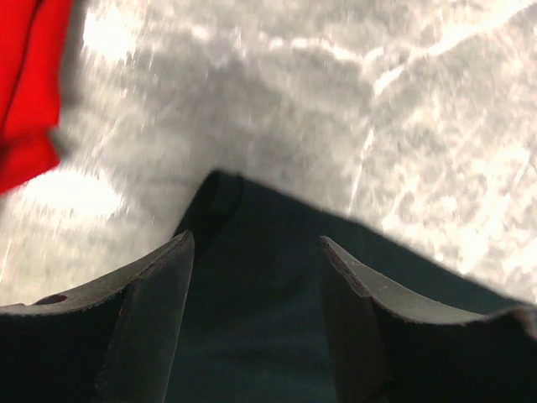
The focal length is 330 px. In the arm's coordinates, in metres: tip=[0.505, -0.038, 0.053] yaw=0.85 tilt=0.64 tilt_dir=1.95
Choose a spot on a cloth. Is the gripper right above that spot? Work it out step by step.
Cloth: pixel (32, 24)
Where the gripper would land: (237, 216)
Error right in the picture ~ -0.075 m
Error up in the picture ~ 0.087 m
Picture right, in the arm's axes = (cos(yaw), sin(yaw)) = (cos(0.85), sin(0.85)) = (0.660, 0.751)
Picture up, in the arm's axes = (-sin(yaw), cos(yaw)) = (-0.751, 0.660)
Move = error right * picture right + error up * picture up = -0.075 * (0.660, 0.751) + 0.087 * (-0.751, 0.660) = (-0.115, 0.001) m
Goal = tip + move = (0.505, -0.038) + (-0.115, 0.001) = (0.390, -0.037) m
Distance to move = sqrt((-0.115)**2 + 0.001**2) = 0.115 m
Lined up (within 0.02 m)? 0.115 >= 0.02, so no
